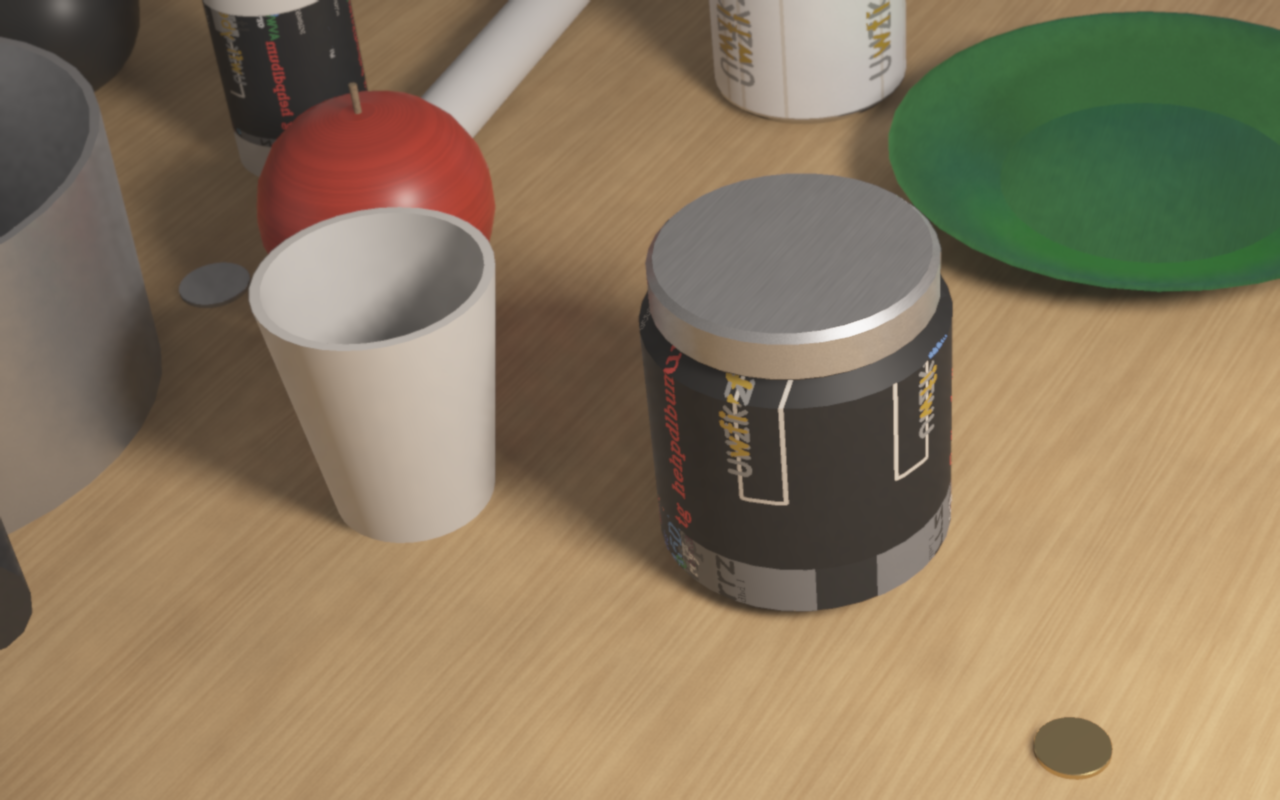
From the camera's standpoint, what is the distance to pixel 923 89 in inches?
29.92

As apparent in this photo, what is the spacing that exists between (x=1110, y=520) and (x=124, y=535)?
29.6 cm

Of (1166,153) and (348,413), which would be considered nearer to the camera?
(348,413)

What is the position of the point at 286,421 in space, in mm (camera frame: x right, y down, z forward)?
(-114, 7, 672)

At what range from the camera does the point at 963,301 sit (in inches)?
27.20

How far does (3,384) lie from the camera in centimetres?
61.4

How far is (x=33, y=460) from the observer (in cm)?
63.4

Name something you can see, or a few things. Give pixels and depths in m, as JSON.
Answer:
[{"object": "cup", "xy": [395, 395], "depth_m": 0.577}]

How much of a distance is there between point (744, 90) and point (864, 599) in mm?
272

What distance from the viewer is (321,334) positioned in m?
0.624

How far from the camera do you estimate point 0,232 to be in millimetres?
745

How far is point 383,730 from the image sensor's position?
563 mm

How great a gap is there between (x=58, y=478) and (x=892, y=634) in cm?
26.3

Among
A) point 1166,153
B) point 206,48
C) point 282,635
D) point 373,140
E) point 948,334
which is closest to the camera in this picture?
point 948,334

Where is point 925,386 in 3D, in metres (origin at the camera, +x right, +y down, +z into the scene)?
(0.075, -0.004, 0.545)

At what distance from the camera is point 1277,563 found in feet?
1.911

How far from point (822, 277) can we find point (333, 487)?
0.169m

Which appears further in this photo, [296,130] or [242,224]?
[242,224]
